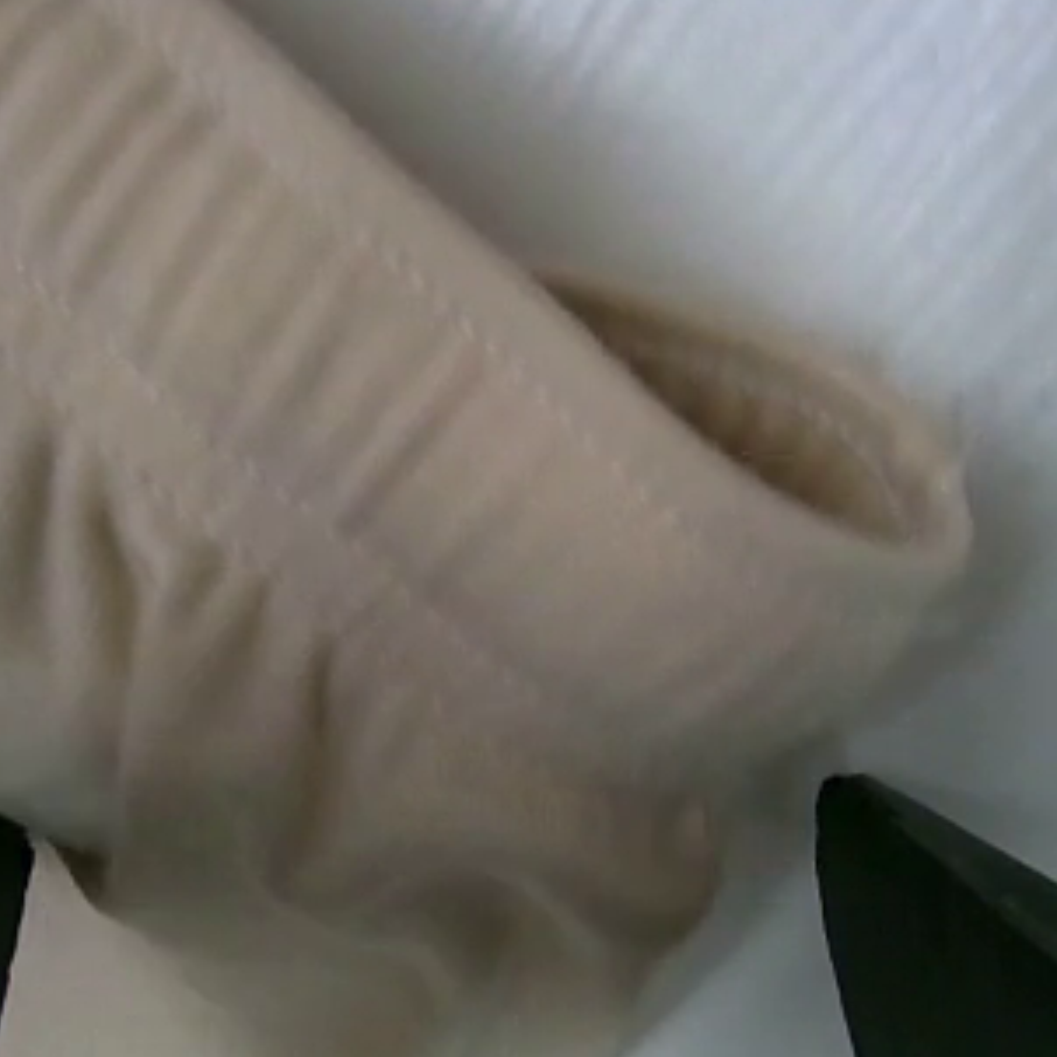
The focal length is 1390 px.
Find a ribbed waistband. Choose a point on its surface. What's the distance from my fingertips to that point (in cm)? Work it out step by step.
Where the fingertips would meet: pixel (420, 812), depth: about 14.9 cm
Ribbed waistband: pixel (645, 537), depth: about 12.9 cm
Ahead = object depth - fingertip depth = 12.9 - 14.9 = -2.0 cm
Right of the fingertips: about 2.2 cm
Down from the fingertips: about -2.8 cm
Total distance = sqrt(ahead^2 + right^2 + down^2) = sqrt((-2.0)^2 + 2.2^2 + (-2.8)^2) = 4.1 cm
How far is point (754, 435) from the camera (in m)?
0.134
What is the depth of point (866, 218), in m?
0.129
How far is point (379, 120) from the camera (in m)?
0.141
